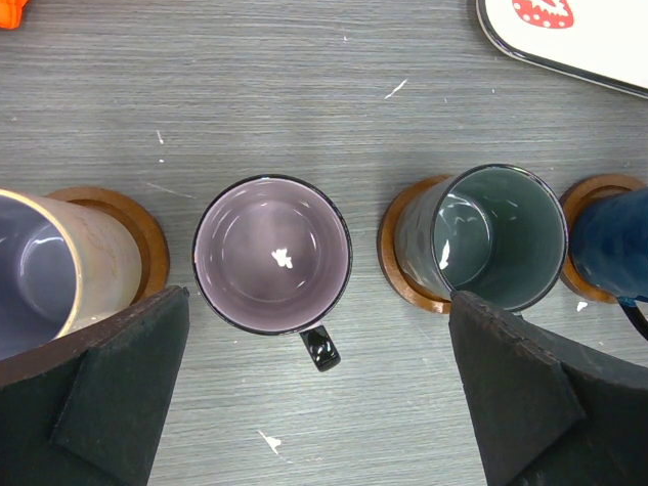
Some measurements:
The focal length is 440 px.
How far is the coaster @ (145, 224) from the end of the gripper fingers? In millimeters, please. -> Approx. 208 mm.
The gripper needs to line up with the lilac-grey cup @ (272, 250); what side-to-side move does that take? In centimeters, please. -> Left 3.7 cm.
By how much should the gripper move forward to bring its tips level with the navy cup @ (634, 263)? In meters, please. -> Approx. 0.101 m.
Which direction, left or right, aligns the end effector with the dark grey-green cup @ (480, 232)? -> Right.
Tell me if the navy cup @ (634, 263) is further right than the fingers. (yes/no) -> Yes.
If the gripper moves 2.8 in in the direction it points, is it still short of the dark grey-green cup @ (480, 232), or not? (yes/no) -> Yes.
